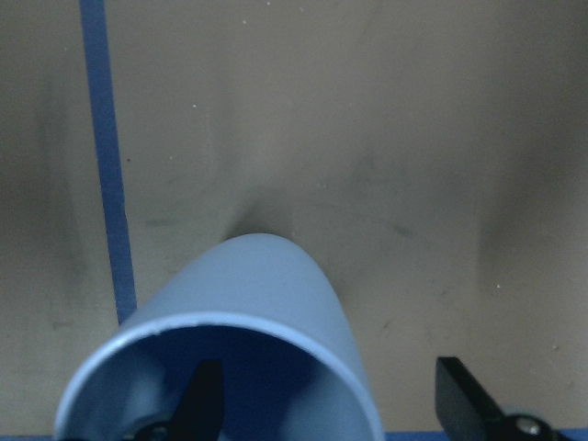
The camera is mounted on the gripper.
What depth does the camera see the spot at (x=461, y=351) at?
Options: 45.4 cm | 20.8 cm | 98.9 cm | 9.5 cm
20.8 cm
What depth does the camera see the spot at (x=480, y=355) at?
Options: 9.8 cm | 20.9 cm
20.9 cm
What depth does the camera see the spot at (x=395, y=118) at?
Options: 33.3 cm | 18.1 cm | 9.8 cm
18.1 cm
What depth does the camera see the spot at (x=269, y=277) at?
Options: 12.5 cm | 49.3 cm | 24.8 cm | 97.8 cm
12.5 cm
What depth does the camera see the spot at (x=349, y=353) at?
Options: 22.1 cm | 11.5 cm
11.5 cm
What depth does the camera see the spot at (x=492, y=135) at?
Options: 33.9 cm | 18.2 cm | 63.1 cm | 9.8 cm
18.2 cm
